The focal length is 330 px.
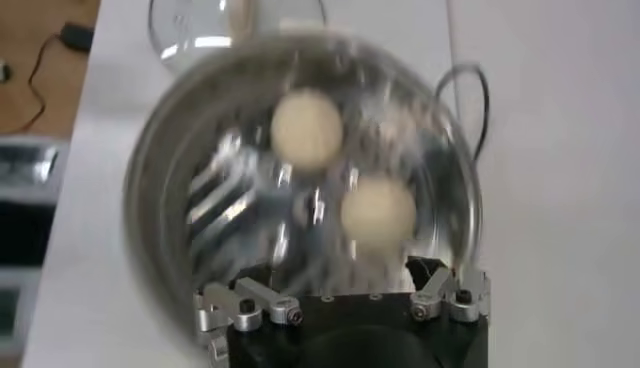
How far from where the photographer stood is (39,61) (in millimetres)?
1243

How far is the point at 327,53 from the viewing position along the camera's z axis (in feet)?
1.032

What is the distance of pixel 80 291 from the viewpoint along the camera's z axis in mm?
420

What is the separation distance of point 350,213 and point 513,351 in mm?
339

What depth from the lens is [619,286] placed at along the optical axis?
0.500 m

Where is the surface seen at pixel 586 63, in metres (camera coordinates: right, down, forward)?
(0.468, -0.222, 0.586)

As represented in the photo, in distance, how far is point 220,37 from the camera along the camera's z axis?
51.8cm

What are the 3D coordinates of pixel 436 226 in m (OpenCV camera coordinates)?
(0.111, 0.038, 0.327)

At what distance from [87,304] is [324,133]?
37.5 centimetres

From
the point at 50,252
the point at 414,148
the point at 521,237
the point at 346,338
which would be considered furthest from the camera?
the point at 521,237

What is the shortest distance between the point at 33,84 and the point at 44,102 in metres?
0.087

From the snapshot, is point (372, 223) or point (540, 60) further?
point (540, 60)

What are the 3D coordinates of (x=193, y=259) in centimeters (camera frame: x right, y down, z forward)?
(-12.1, 6.6, 30.6)

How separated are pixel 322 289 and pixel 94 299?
0.310 metres

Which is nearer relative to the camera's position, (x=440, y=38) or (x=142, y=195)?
(x=142, y=195)

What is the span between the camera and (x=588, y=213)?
521 mm

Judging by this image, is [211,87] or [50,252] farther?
[50,252]

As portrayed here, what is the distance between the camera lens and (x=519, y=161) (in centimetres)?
52.6

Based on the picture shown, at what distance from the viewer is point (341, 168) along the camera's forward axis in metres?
0.353

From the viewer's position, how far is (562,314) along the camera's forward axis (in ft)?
1.561

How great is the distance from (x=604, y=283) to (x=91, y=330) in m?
0.722

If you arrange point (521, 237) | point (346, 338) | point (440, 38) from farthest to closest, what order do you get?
1. point (440, 38)
2. point (521, 237)
3. point (346, 338)

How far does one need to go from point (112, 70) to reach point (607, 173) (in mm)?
805
